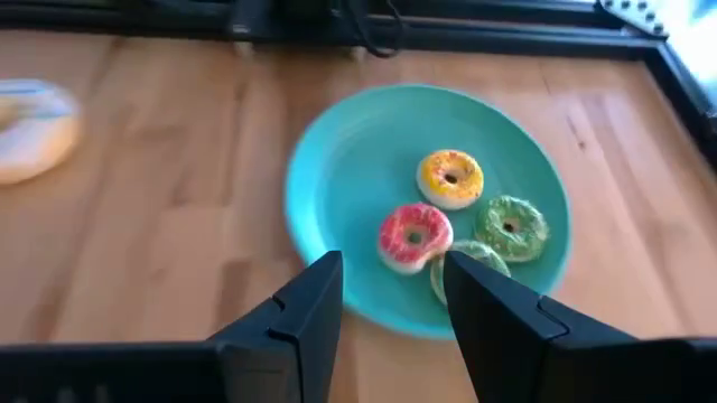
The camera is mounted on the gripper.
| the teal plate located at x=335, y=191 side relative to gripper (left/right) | Left. |
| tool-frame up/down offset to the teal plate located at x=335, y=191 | 28 mm down. |
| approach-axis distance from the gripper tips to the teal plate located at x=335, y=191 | 149 mm. |
